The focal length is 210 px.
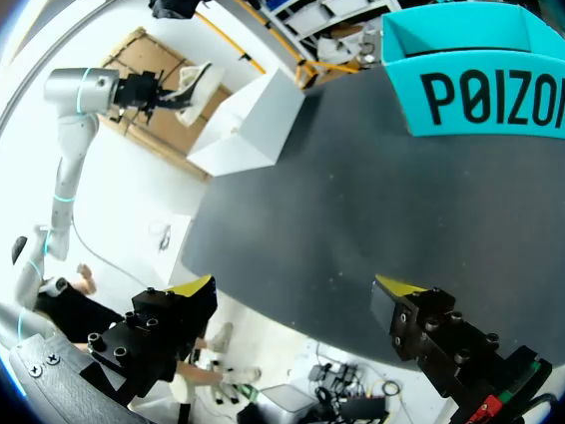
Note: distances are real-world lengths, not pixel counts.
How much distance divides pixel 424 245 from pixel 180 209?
160.2cm

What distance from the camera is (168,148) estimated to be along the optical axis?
1.302 metres

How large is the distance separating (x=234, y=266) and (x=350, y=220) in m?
0.303

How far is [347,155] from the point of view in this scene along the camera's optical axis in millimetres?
400

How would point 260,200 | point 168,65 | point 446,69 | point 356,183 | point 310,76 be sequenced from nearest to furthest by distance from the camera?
point 446,69 → point 356,183 → point 260,200 → point 168,65 → point 310,76

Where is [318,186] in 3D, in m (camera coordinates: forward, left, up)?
(0.416, -0.072, 0.052)

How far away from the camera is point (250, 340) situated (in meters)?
1.285

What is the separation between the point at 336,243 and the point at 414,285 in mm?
145

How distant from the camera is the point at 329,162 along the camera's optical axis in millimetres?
425

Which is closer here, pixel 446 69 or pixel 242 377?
pixel 446 69

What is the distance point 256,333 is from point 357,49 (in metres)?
2.755

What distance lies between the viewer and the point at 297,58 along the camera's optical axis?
180.1 centimetres

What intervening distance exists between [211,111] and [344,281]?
1654 mm

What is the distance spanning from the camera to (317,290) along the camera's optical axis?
320 millimetres

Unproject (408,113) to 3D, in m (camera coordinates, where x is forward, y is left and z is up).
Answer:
(0.269, -0.202, 0.159)

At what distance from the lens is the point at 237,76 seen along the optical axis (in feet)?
5.319

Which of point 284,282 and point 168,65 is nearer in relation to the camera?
point 284,282

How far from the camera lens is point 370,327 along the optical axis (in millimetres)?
238

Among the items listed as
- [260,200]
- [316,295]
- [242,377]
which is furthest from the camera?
[242,377]

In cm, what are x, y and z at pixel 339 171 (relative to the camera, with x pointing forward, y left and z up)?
(39.7, -11.1, 8.0)

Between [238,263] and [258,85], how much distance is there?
1.911 ft

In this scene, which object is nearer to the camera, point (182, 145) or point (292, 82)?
point (292, 82)

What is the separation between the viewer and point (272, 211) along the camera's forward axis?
484mm
